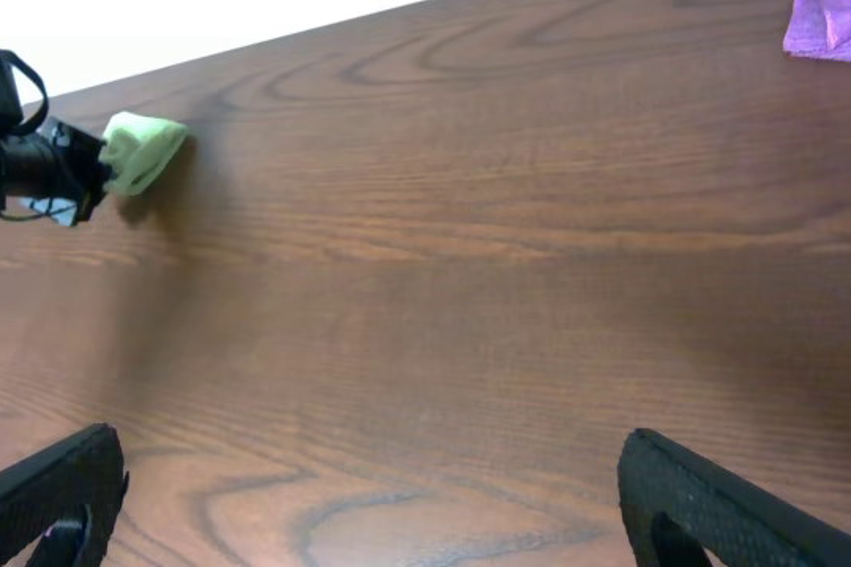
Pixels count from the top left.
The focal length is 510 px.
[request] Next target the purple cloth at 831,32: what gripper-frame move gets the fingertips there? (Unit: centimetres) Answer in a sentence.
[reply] Move the gripper 31.2 centimetres right, 8.1 centimetres up and 31.2 centimetres forward.
